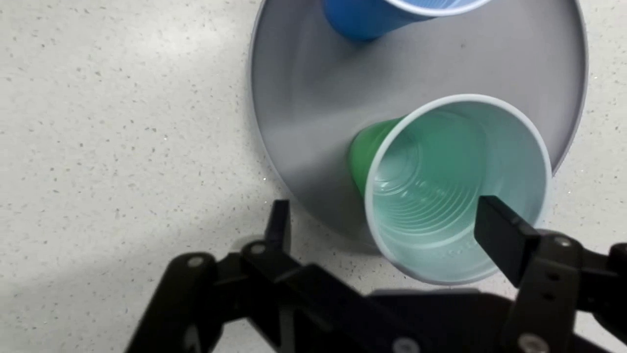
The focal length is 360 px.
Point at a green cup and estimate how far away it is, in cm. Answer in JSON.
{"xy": [443, 156], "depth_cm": 25.3}
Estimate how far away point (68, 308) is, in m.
0.268
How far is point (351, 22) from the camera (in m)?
0.232
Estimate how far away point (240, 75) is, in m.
0.261
